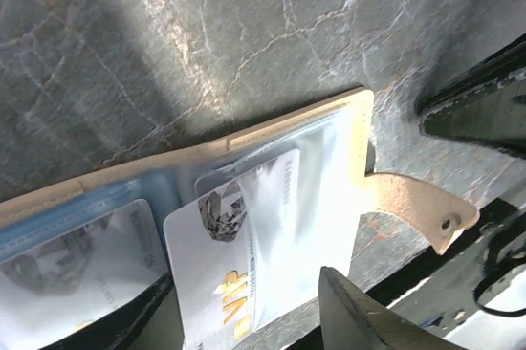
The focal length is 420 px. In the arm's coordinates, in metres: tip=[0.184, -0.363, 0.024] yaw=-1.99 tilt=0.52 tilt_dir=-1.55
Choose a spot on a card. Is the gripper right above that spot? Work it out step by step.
Card: at (216, 241)
Going straight down, the gripper lands at: (246, 267)
Error right in the image: about -0.011 m
Error up in the image: about 0.018 m
Image right, in the arm's axes = (cos(yaw), sin(yaw)) = (cos(-1.99), sin(-1.99)) = (-0.407, -0.913)
Image up, in the arm's axes = (-sin(yaw), cos(yaw)) = (0.913, -0.407)
Move = error right * image right + error up * image up = -0.011 * (-0.407, -0.913) + 0.018 * (0.913, -0.407) = (0.021, 0.003) m
Goal = tip + move = (0.184, -0.363) + (0.021, 0.003) = (0.205, -0.360) m
Distance to move = sqrt(0.021^2 + 0.003^2) = 0.021 m
Lined up (within 0.02 m)? 0.021 >= 0.02, so no
